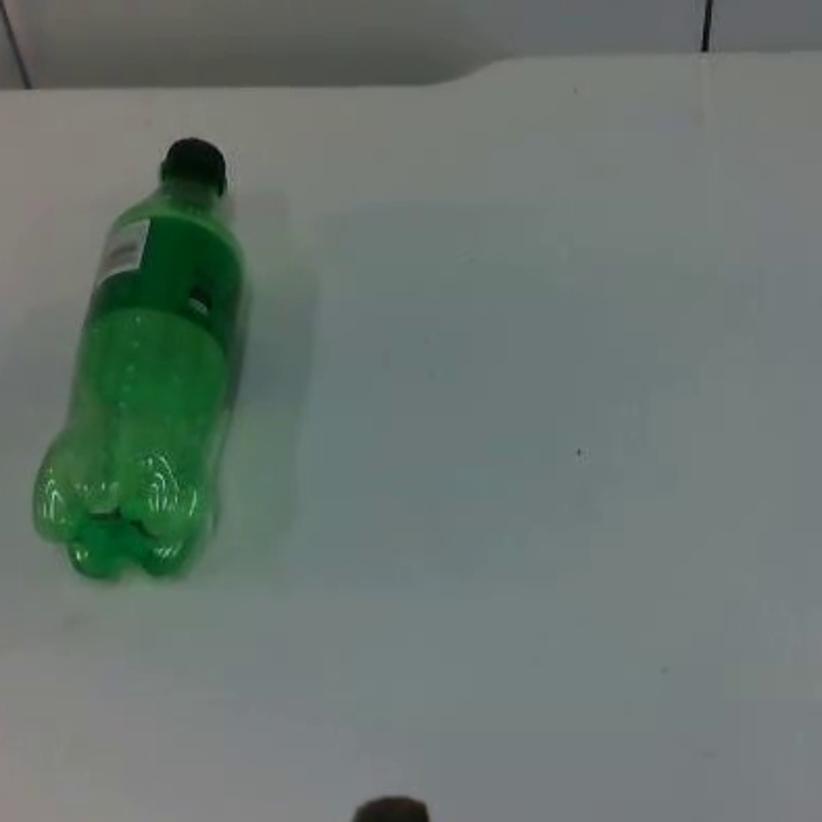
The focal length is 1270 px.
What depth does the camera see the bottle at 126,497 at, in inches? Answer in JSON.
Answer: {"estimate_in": 18.3}
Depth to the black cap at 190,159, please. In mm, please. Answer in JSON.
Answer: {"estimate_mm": 598}
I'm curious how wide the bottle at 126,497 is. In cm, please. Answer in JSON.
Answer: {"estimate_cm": 6.0}
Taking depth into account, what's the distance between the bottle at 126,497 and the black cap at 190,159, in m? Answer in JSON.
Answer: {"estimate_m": 0.210}
